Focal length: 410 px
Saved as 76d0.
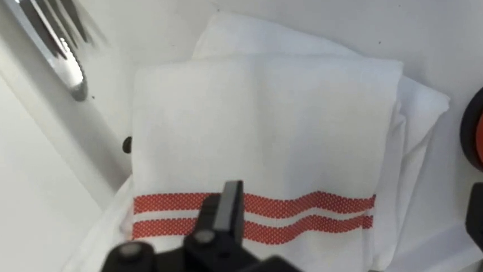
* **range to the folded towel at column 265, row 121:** 207 mm
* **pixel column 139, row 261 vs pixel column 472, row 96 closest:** pixel column 139, row 261
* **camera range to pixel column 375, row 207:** 243 mm
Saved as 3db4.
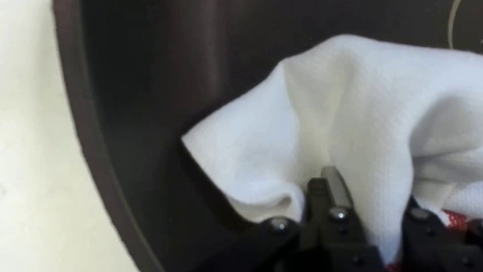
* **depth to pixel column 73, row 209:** 184 mm
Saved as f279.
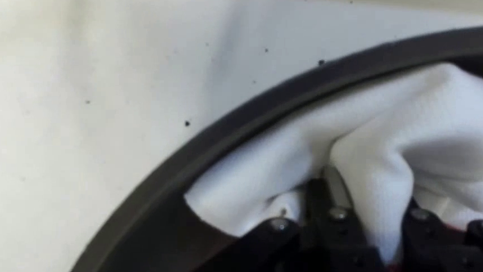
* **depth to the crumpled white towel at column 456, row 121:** 125 mm
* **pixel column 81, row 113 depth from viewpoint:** 174 mm
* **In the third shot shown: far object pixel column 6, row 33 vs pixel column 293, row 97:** pixel column 6, row 33
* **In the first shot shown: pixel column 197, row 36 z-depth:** 251 mm
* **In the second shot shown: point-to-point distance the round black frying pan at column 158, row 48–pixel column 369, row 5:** 83 mm
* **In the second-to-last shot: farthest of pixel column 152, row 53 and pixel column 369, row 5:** pixel column 369, row 5
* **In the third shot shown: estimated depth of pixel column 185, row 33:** 166 mm
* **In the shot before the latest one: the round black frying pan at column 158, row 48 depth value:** 138 mm
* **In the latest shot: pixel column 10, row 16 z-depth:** 168 mm
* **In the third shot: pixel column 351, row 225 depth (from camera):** 119 mm
